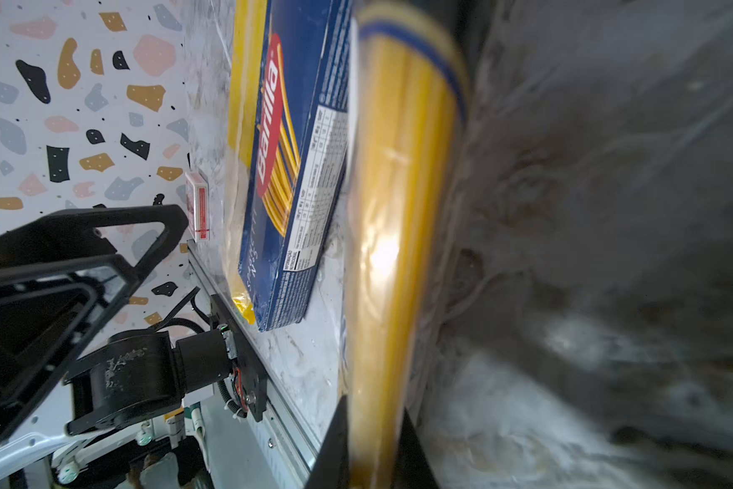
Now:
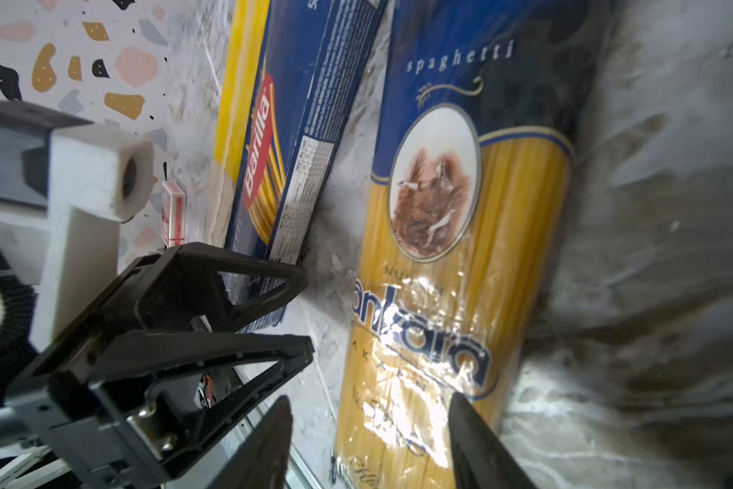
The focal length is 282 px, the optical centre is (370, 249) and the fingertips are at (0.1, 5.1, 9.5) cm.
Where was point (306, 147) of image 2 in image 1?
[322, 120]
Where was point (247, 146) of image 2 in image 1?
[258, 125]
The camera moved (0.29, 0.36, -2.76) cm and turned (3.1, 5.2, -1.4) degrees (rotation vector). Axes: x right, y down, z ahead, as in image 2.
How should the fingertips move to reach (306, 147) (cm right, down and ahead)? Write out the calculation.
Same point in image 1: (322, 120)
Lens distortion: small
Without the rotation = (322, 120) rotated by (-3.1, -5.2, 1.4) degrees = (300, 134)
Disparity in y = 134 - 147 = -13 px
Pixels from centre = 134 - 249 = -115 px
Depth = (focal length · move down - pixels from centre · move ahead) / disparity = (282 · 0.36 - (-115) · (-2.76)) / (-13) = (101.52 - 317.4) / (-13) = -215.88 / (-13) = 16.6 cm
Right of the camera ≈ -3.7 cm
Down from the camera ≈ -5.6 cm
Offset = (right, down, depth) - fingertips = (-3.7, -5.6, 16.6) - (0.1, 5.1, 9.5) = (-3.8, -10.7, 7.1) cm
If I closed now, would that point be between the fingertips? no
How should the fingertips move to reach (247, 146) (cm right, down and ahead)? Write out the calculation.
Same point in image 1: (258, 125)
Lens distortion: small
Without the rotation = (258, 125) rotated by (-3.1, -5.2, 1.4) degrees = (233, 135)
Disparity in x = 233 - 247 = -14 px
Pixels from centre = 233 - 370 = -137 px
Depth = (focal length · move right - pixels from centre · move ahead) / disparity = (282 · 0.29 - (-137) · (-2.76)) / (-14) = (81.78 - 378.12) / (-14) = -296.34 / (-14) = 21.2 cm
Right of the camera ≈ -9.2 cm
Down from the camera ≈ -7.2 cm
Offset = (right, down, depth) - fingertips = (-9.2, -7.2, 21.2) - (0.1, 5.1, 9.5) = (-9.3, -12.3, 11.7) cm
If I closed now, would that point be between the fingertips? no
